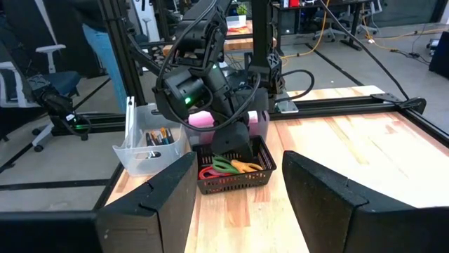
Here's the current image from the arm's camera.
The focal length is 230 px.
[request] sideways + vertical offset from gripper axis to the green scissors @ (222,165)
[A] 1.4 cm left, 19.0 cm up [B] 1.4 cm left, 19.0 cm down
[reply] B
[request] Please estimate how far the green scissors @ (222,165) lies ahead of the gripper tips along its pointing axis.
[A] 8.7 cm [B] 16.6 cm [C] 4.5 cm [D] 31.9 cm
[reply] D
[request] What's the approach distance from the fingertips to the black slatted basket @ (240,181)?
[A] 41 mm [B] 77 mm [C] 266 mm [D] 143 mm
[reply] C
